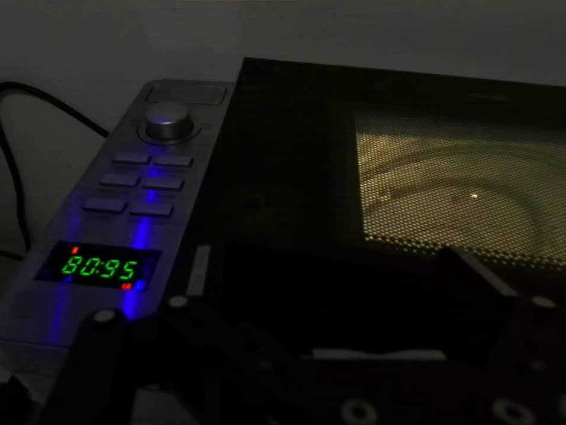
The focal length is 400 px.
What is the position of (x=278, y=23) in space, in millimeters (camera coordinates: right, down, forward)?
(-4, -145, 312)

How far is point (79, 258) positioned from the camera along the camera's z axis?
0.192m

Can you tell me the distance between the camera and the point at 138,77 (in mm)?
347

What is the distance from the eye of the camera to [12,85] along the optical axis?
0.357m

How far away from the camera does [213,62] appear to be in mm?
335

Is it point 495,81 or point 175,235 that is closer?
point 175,235

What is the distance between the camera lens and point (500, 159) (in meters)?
0.332

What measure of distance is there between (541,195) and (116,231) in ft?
1.091

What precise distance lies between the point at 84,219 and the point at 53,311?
0.056 meters

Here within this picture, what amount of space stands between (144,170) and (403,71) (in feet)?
0.727

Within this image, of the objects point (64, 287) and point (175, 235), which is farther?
point (175, 235)

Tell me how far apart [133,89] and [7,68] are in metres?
0.119

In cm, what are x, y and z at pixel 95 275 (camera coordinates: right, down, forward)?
(-8.9, 3.0, 18.6)

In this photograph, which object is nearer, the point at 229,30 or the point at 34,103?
the point at 229,30

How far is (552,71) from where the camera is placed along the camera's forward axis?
32.9 cm

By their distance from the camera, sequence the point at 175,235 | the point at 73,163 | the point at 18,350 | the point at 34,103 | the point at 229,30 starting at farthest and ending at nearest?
the point at 73,163 > the point at 34,103 > the point at 229,30 > the point at 175,235 > the point at 18,350

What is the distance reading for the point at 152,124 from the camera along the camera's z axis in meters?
0.263

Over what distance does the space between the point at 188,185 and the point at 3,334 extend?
11.7 cm

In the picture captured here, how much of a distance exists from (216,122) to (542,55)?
0.248 metres

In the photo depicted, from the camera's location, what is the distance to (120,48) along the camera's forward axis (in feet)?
1.084

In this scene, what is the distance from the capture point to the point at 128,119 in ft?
0.927

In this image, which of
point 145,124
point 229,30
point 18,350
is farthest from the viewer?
point 229,30

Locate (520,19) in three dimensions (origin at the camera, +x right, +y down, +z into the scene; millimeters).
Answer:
(167, -137, 304)
